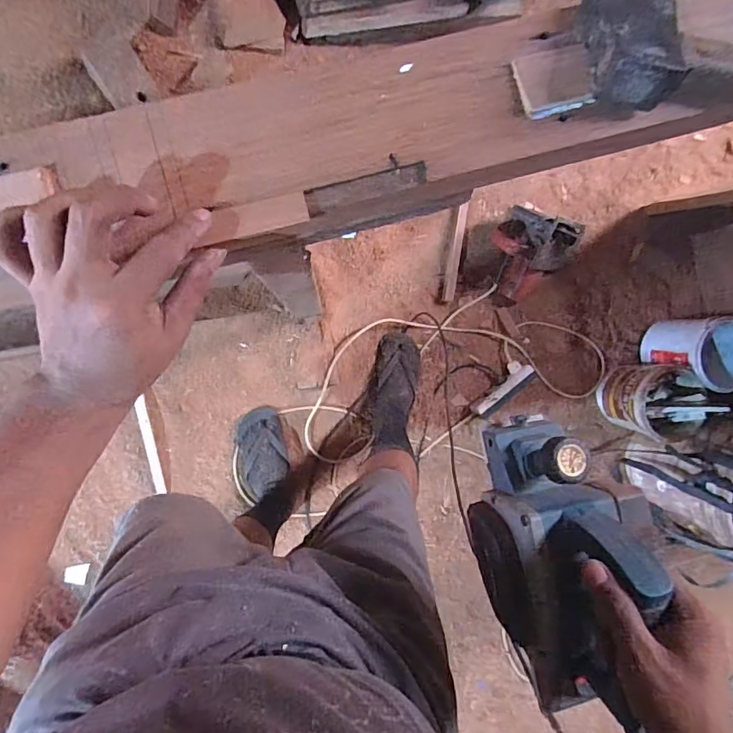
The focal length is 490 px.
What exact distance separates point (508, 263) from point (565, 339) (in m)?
0.274

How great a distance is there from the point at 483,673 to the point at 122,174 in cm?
151.3

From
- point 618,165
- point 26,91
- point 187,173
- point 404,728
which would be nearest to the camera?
point 404,728

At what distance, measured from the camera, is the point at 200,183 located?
0.344 m

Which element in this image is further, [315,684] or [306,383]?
[306,383]

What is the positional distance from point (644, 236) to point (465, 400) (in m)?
0.605

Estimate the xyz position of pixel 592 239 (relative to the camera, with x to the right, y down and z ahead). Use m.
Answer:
(0.570, -0.320, 1.225)

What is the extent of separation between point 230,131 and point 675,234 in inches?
48.92

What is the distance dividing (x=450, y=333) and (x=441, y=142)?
3.008 feet

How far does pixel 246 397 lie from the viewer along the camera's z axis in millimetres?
1156

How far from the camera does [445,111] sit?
35.2 centimetres

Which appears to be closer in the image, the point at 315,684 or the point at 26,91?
the point at 315,684

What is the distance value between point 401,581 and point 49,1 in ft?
3.420

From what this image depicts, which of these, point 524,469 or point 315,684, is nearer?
point 315,684

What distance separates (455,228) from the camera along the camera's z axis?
1214 millimetres

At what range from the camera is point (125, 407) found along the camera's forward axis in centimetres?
32.7

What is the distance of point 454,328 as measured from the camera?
1.250 metres

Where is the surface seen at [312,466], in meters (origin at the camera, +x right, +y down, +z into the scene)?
(-0.135, 0.252, 1.223)

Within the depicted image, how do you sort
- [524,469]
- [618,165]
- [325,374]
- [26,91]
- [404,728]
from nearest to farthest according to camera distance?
[404,728] → [524,469] → [26,91] → [325,374] → [618,165]

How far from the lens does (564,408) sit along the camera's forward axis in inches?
52.80

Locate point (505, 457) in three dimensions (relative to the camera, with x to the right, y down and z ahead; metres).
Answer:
(0.135, 0.088, 0.472)

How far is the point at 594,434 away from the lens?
1363mm

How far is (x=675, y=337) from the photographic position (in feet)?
4.008
